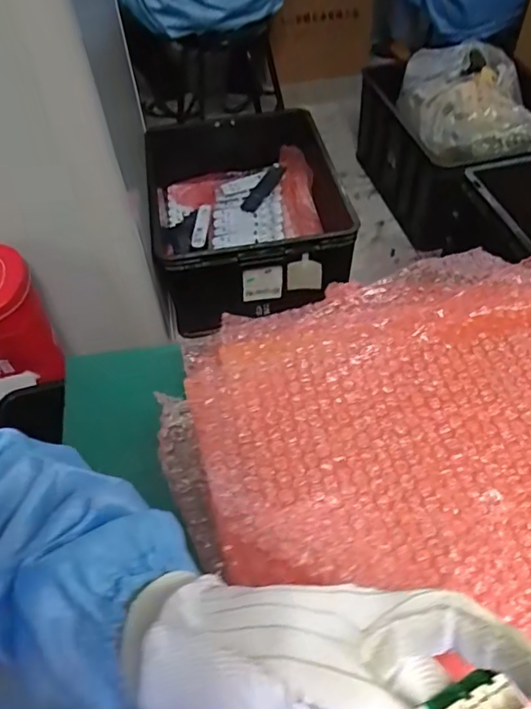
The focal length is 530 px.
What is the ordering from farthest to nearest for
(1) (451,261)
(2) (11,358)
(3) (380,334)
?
(2) (11,358)
(1) (451,261)
(3) (380,334)

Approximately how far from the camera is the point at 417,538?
31.6 centimetres

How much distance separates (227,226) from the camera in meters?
1.541

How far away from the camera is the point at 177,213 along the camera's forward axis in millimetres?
1659

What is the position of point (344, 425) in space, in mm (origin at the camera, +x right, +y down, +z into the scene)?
(54, 49, 368)

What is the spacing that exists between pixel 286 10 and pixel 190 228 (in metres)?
1.074

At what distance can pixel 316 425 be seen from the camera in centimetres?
36.5

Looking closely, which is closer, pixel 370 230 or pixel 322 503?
pixel 322 503

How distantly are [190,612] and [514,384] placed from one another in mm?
294

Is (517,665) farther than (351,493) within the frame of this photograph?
No

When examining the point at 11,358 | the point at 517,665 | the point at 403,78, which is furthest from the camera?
the point at 403,78

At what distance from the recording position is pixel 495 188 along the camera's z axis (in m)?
1.050

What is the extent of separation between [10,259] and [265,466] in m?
0.813

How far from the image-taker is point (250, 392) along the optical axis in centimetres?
37.9

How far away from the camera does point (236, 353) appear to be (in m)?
0.414

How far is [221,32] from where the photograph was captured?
175.9cm

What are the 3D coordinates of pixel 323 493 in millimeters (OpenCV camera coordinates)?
(36, 87, 334)

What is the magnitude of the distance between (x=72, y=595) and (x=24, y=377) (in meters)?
0.875

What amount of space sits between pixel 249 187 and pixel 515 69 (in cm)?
89.0

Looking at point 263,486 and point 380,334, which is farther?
point 380,334

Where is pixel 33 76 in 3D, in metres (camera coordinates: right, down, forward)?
(-0.180, -0.216, 0.418)

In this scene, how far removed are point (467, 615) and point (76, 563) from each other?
0.558ft

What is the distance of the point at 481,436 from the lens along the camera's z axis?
369 millimetres
